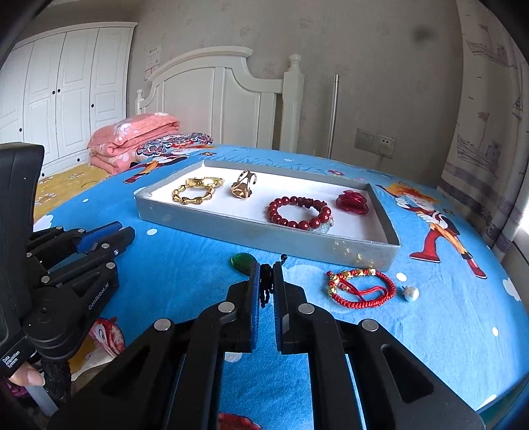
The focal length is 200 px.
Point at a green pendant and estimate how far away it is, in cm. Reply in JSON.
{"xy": [243, 262], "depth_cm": 16.9}
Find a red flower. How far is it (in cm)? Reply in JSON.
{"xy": [353, 202], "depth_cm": 25.9}
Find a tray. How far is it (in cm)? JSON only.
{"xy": [264, 241], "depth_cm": 18.7}
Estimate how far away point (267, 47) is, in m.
0.76
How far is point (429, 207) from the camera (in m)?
0.33
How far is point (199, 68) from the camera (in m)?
0.95
